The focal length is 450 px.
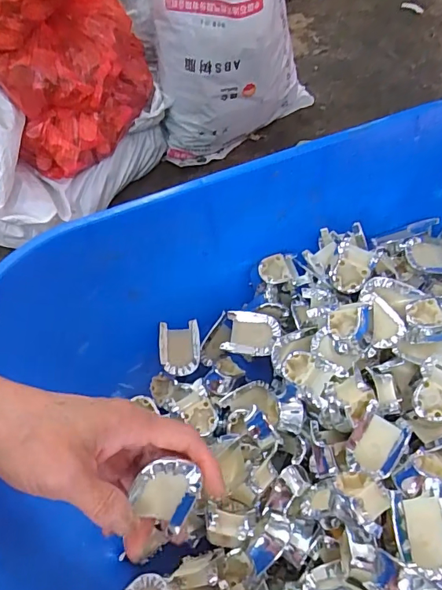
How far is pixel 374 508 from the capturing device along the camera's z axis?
0.989 ft

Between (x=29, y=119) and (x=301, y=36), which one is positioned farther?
(x=301, y=36)

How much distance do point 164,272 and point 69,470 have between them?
24.3 cm

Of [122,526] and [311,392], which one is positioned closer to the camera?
[122,526]

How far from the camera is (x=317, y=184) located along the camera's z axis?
45.3 centimetres

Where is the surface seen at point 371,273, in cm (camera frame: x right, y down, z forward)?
(13.6, -2.0, 40.7)

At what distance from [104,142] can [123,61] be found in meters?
0.187

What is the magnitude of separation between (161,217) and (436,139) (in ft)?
0.979

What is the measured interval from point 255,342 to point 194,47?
91.9 centimetres

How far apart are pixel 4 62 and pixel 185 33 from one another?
42.0 cm

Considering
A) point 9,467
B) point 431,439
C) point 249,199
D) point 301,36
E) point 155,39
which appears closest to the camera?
point 9,467

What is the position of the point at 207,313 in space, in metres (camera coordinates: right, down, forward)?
(-0.014, 0.020, 0.465)

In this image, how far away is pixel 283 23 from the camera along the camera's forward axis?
3.860 feet

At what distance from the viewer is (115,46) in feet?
3.358

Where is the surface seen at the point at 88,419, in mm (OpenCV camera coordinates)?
(-71, 66, 238)

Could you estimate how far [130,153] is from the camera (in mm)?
1182

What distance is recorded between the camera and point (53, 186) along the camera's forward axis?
1.096 meters

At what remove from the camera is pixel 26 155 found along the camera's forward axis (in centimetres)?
106.7

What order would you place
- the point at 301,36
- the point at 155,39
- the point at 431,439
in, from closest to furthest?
the point at 431,439 < the point at 155,39 < the point at 301,36

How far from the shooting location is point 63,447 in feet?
0.740

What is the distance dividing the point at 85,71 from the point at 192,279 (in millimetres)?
743

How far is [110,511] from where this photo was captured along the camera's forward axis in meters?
0.238

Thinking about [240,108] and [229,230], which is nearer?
[229,230]
